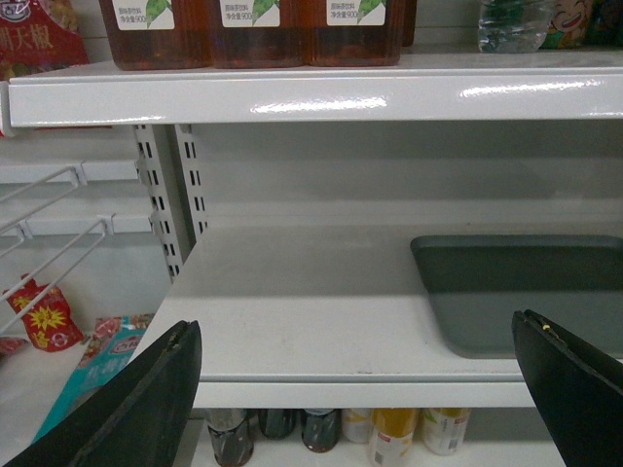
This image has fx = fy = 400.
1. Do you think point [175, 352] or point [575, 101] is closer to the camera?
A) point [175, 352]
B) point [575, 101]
A
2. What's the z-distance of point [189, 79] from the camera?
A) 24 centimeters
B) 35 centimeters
A
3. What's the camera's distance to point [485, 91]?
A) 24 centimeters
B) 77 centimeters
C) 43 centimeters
A
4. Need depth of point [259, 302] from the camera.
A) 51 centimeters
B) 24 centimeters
A
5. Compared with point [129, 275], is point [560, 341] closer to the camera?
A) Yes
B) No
A
